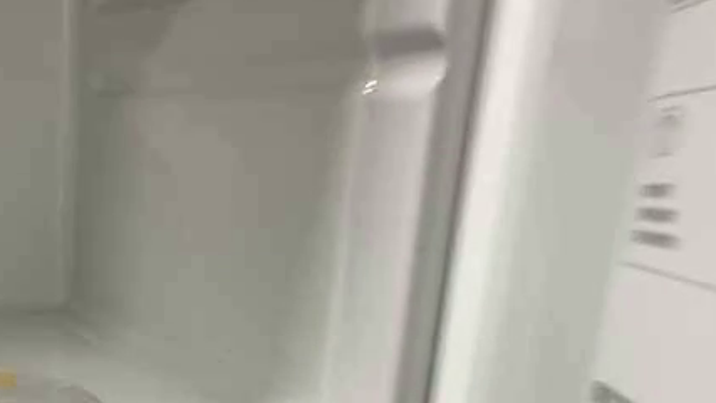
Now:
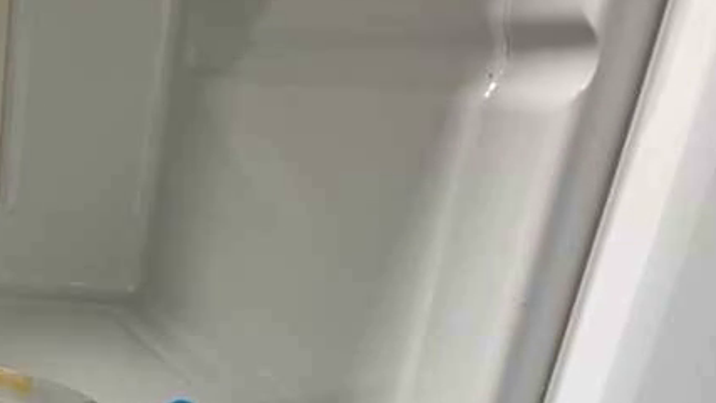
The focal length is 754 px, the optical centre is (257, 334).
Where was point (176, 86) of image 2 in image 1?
[83, 109]
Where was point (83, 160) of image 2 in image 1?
[3, 183]
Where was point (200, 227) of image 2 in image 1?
[124, 232]
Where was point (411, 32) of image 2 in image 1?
[298, 46]
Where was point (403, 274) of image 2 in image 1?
[317, 241]
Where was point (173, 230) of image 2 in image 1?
[97, 239]
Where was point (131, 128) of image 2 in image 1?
[45, 151]
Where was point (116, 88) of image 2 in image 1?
[28, 115]
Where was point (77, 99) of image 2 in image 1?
out of view
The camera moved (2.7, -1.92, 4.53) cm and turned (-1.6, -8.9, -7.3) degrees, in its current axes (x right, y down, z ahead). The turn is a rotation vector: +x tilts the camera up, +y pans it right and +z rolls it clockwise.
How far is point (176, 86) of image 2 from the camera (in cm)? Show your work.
Match in image 1: (83, 109)
Lens distortion: small
With the camera's turn undone = (83, 109) rotated by (1.6, 8.9, 7.3) degrees = (232, 78)
Disparity in x = 232 - 176 = 56 px
Pixels from centre = 232 - 257 = -25 px
Depth = (focal length × move right - pixels from centre × move ahead) / disparity = (754 × 2.7 - (-25) × 4.53) / 56 = (2035.8 - (-113.25)) / 56 = 2149.05 / 56 = 38.4 cm
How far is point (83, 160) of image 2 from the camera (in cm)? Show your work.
Match in image 1: (3, 183)
Lens distortion: small
With the camera's turn undone = (3, 183) rotated by (1.6, 8.9, 7.3) degrees = (148, 144)
Disparity in x = 148 - 83 = 65 px
Pixels from centre = 148 - 257 = -109 px
Depth = (focal length × move right - pixels from centre × move ahead) / disparity = (754 × 2.7 - (-109) × 4.53) / 65 = (2035.8 - (-493.77)) / 65 = 2529.57 / 65 = 38.9 cm
